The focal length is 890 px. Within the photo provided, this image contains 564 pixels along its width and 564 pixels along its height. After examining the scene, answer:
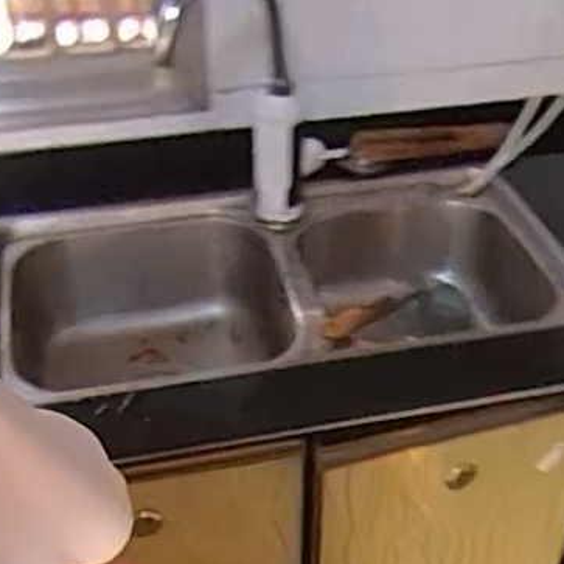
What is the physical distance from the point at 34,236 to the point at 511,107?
31.38 inches

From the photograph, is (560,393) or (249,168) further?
(249,168)

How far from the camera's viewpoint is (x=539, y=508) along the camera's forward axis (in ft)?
3.815

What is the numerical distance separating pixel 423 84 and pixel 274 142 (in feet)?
1.172

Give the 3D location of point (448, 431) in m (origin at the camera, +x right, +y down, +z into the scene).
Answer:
(0.190, 0.170, 1.007)

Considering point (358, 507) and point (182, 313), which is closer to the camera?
point (358, 507)

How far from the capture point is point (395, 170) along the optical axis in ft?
4.391

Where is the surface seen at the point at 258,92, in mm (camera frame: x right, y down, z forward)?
(-31, -252, 1219)

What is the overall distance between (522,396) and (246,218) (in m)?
0.481

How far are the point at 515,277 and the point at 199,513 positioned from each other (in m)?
0.578

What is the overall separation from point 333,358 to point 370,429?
0.108 m

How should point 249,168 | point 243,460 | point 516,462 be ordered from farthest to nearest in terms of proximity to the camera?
point 249,168, point 516,462, point 243,460

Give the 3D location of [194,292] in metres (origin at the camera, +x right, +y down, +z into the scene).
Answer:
(-0.128, 0.017, 1.316)

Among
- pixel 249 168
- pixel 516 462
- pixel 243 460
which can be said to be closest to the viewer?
pixel 243 460

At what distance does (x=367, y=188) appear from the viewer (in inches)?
52.79

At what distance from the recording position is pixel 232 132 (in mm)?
1293

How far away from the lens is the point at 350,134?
131.8 centimetres

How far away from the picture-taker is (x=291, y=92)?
3.798ft

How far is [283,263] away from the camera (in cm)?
124.6

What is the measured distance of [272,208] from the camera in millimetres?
1311

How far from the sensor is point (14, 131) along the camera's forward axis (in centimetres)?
131.3

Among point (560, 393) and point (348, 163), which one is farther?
point (348, 163)

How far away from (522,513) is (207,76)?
72.8 cm
